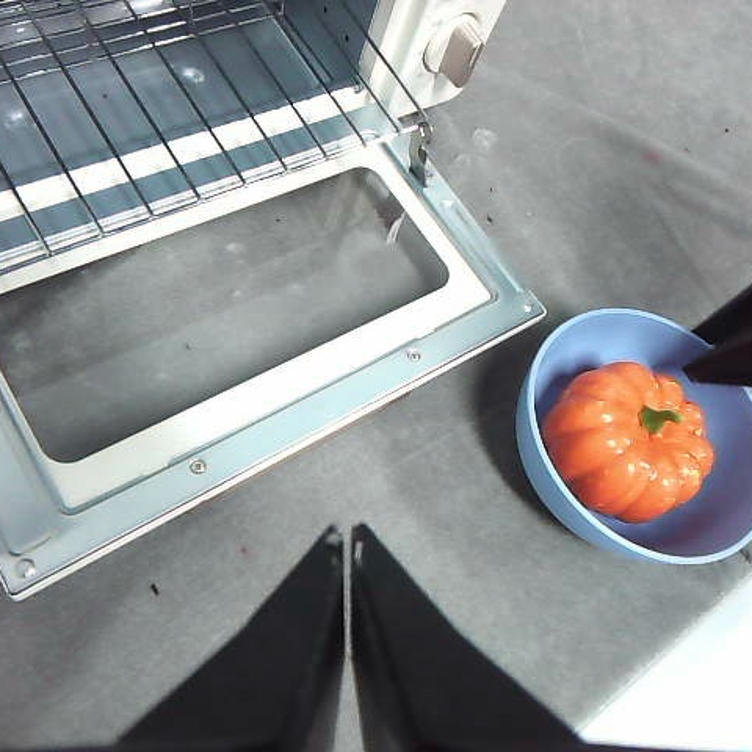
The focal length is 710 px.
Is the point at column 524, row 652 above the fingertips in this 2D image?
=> no
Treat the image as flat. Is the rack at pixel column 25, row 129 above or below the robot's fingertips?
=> above
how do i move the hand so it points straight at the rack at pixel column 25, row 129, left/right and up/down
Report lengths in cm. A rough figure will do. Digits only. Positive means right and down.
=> -17, -6
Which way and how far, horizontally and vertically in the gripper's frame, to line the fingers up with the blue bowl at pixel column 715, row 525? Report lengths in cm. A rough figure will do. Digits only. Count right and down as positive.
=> 18, 13
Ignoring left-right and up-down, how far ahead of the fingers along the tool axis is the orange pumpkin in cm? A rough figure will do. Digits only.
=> 21
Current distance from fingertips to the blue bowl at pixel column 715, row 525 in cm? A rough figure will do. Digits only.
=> 30
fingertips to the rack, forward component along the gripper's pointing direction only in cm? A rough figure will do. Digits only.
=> 29
